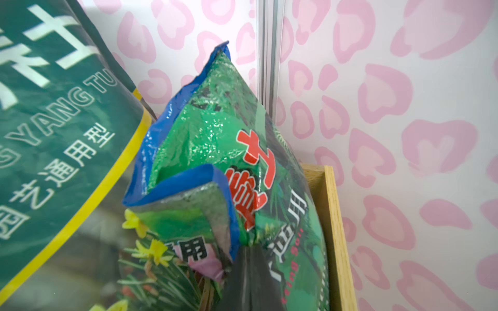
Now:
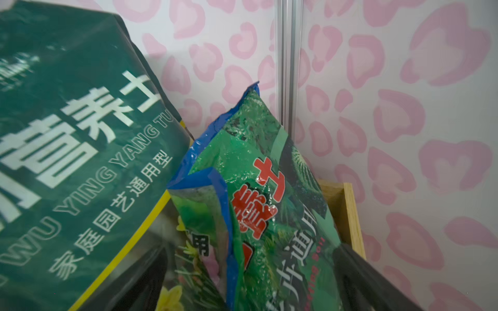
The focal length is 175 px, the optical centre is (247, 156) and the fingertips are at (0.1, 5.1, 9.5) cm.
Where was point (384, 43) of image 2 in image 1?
[376, 10]
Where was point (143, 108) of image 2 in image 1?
[65, 62]
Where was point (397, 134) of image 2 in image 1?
[381, 114]
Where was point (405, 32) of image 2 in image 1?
out of view
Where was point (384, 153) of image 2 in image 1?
[366, 134]
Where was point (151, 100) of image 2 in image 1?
[81, 53]
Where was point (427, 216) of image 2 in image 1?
[404, 198]
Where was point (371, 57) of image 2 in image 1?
[360, 26]
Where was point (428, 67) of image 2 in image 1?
[421, 37]
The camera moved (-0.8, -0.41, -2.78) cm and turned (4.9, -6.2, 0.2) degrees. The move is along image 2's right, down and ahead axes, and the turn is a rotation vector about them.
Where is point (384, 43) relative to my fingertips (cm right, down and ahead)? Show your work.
Match in image 1: (376, 10)
Lens distortion: small
With the camera's turn undone = (376, 10) rotated by (-4.9, 6.2, -0.2) degrees = (397, 22)
Parallax in y = 22 - 43 = -21 px
Pixels from centre = 22 - 156 = -134 px
Depth = (focal length * move down - pixels from centre * move ahead) / parallax = (175 * (-0.41) - (-134) * (-2.78)) / (-21) = (-71.75 - 372.52) / (-21) = -444.27 / (-21) = 21.2 cm
Right of the camera ~ 16.8 cm
Down from the camera ~ -12.8 cm
Offset = (right, down, depth) - fingertips = (16.8, -12.8, 21.2) - (0.1, 5.1, 9.5) = (16.7, -17.9, 11.7) cm
Between the fingers? no
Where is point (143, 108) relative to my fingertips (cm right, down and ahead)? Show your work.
Match in image 1: (65, 62)
Lens distortion: small
With the camera's turn undone = (65, 62) rotated by (-4.9, 6.2, -0.2) degrees = (106, 89)
Parallax in x = 106 - 143 = -37 px
Pixels from centre = 106 - 247 = -141 px
Depth = (focal length * move right - pixels from centre * move ahead) / parallax = (175 * (-0.8) - (-141) * (-2.78)) / (-37) = (-140 - 391.98) / (-37) = -531.98 / (-37) = 14.4 cm
Right of the camera ~ -8.6 cm
Down from the camera ~ -3.7 cm
Offset = (right, down, depth) - fingertips = (-8.6, -3.7, 14.4) - (0.1, 5.1, 9.5) = (-8.7, -8.8, 4.9) cm
Between the fingers? no
